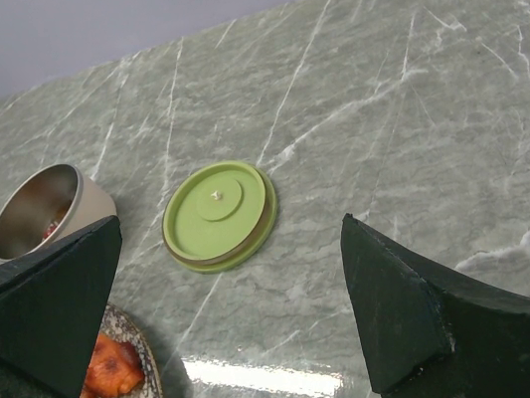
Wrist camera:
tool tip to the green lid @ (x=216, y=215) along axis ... 12.0 cm
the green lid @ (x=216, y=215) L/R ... left
